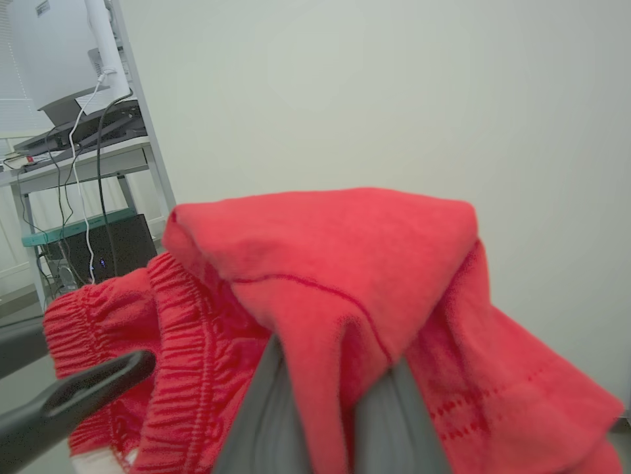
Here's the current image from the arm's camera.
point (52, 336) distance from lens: 12.8 cm.
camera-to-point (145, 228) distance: 205.9 cm.
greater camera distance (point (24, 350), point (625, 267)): Point (625, 267).
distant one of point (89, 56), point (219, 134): Point (89, 56).
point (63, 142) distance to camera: 116.3 cm.
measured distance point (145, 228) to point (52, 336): 215.8 cm.
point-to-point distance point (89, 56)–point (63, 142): 31.2 cm.
